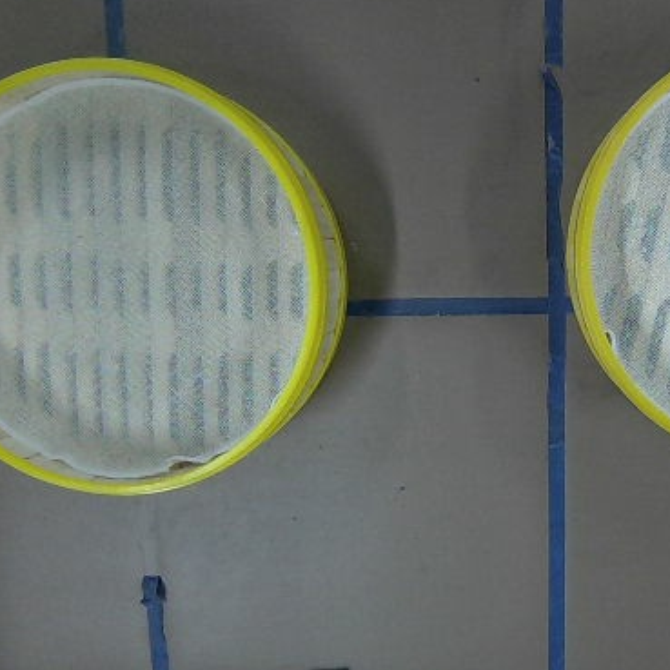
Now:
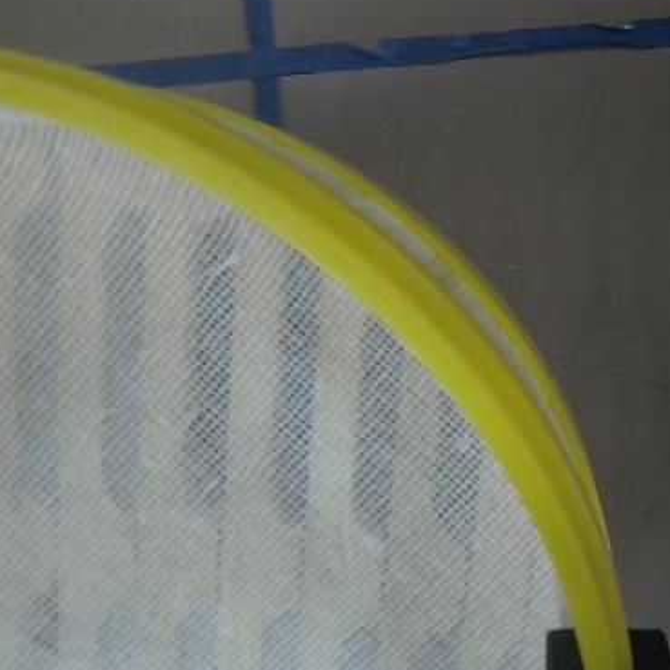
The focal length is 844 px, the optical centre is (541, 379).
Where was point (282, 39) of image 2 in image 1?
out of view
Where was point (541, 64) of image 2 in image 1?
out of view
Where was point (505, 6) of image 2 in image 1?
out of view
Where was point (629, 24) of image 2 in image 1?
out of view
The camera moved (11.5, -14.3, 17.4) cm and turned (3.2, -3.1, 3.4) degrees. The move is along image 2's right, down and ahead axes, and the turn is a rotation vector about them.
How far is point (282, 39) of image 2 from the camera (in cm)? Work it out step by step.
Match in image 1: out of view, so can't triangulate
Depth by eye ~ 30.2 cm
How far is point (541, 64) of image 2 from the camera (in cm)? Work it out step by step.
Match in image 1: out of view, so can't triangulate
Depth by eye ~ 30.1 cm
